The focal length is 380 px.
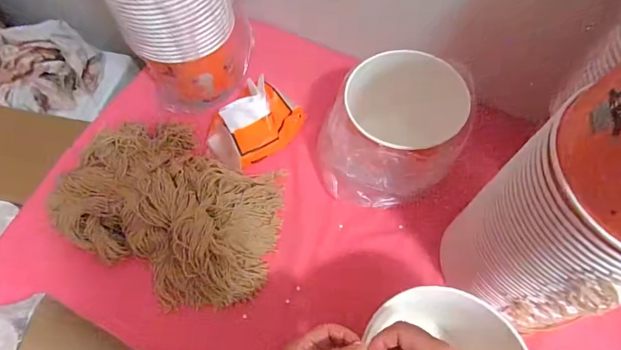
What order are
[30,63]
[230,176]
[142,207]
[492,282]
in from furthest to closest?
[30,63] > [230,176] > [142,207] > [492,282]

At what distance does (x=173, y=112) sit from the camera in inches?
25.19

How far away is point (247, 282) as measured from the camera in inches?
20.15

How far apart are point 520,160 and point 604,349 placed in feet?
1.01

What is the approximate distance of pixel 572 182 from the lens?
28.2 centimetres

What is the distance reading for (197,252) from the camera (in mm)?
492

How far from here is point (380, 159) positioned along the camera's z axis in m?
0.50

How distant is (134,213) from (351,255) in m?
0.31

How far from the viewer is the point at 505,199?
1.320 ft

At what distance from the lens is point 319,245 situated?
560 millimetres

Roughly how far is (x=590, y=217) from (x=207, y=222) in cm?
41.0

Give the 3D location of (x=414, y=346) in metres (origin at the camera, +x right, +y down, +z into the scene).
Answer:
(0.089, 0.147, 0.328)

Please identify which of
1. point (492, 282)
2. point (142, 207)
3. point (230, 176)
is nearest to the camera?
point (492, 282)

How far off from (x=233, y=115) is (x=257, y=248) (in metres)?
0.20

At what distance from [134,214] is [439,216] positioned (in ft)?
1.41

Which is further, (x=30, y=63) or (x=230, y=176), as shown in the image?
(x=30, y=63)

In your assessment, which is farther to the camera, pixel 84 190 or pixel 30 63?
pixel 30 63

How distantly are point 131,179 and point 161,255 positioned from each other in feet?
0.37

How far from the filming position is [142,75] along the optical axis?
0.75m

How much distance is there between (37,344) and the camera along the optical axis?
2.490ft

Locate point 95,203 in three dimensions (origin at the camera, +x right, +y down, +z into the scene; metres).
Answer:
(-0.289, 0.038, 0.509)

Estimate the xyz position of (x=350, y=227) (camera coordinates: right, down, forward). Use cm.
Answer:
(6.0, 7.8, 57.1)
